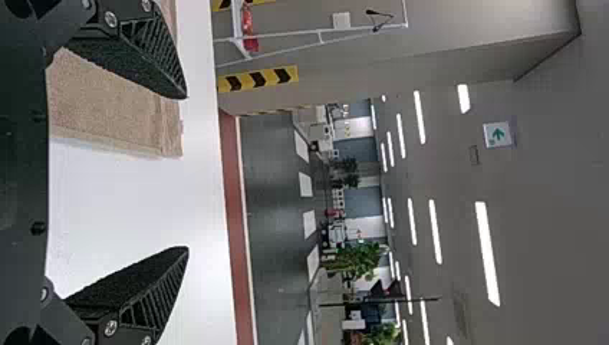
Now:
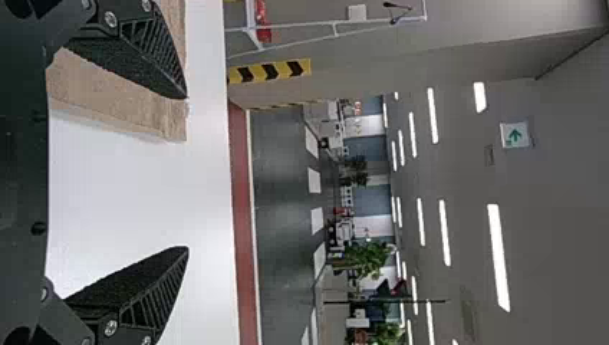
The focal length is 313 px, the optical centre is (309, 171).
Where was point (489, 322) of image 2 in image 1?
[480, 318]
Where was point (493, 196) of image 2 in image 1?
[480, 194]
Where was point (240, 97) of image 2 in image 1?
[229, 104]
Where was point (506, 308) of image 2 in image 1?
[496, 303]
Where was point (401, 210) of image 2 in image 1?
[392, 211]
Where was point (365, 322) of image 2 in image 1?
[361, 324]
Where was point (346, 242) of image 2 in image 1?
[339, 244]
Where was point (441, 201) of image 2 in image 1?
[431, 201]
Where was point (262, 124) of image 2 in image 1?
[251, 130]
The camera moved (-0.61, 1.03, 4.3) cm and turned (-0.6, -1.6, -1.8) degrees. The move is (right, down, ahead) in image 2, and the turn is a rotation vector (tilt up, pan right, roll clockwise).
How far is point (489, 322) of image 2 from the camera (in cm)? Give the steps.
Same point in image 1: (480, 318)
Lens distortion: small
Corrected for the turn = (480, 318) rotated by (0.6, 1.6, 1.8) degrees = (486, 322)
Disparity in x = 486 − 489 = -3 px, too small to triangulate
Depth ≈ 425.5 cm
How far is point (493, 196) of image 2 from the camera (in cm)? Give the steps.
Same point in image 1: (480, 194)
Lens distortion: small
Corrected for the turn = (480, 194) rotated by (0.6, 1.6, 1.8) degrees = (491, 197)
Disparity in x = 491 − 493 = -2 px, too small to triangulate
Depth ≈ 379.5 cm
